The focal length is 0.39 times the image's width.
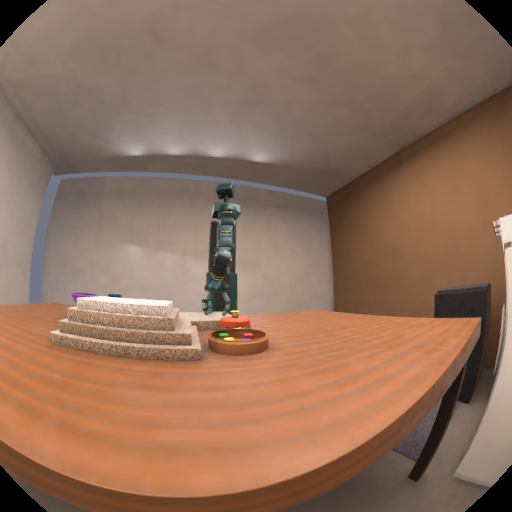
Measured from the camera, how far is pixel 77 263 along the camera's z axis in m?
2.136

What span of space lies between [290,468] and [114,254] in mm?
3092

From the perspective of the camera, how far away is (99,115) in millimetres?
1242

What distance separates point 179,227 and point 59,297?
7.583 feet

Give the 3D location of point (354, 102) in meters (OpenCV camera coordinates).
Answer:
(0.943, -1.470, 1.338)

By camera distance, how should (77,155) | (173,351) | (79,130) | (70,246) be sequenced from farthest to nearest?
(70,246) → (77,155) → (79,130) → (173,351)

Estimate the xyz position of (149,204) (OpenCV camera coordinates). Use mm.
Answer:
(-1618, -782, 2657)

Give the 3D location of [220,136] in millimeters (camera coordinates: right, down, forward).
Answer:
(-403, -1358, 1957)

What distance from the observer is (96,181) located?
2.379 m

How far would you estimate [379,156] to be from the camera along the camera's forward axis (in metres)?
2.096

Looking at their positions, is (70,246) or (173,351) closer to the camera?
(173,351)

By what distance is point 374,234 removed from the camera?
2421 millimetres

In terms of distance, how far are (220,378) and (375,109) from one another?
92.64 inches

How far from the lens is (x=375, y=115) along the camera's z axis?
1433mm

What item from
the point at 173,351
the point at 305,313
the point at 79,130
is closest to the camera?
the point at 173,351

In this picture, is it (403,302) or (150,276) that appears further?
(150,276)

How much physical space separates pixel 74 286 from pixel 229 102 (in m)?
3.161

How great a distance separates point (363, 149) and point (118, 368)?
2.864 metres

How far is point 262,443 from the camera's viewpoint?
13.8cm

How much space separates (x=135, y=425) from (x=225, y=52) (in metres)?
1.896

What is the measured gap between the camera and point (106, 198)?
2.422 meters

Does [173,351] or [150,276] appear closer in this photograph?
[173,351]

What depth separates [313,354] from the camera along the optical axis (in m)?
0.426
